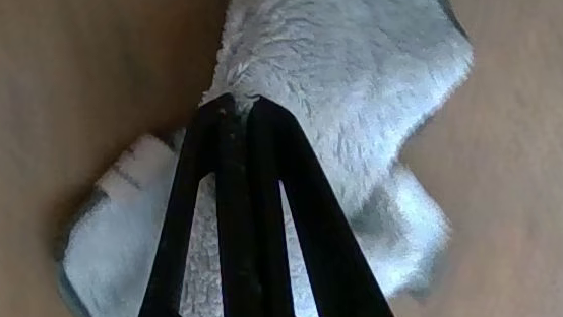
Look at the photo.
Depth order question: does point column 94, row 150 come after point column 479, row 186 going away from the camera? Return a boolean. false
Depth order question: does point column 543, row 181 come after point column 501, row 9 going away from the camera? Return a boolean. true
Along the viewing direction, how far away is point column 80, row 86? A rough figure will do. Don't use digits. seventeen centimetres
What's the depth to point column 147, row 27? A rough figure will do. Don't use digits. eighteen centimetres
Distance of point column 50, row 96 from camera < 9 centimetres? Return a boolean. false
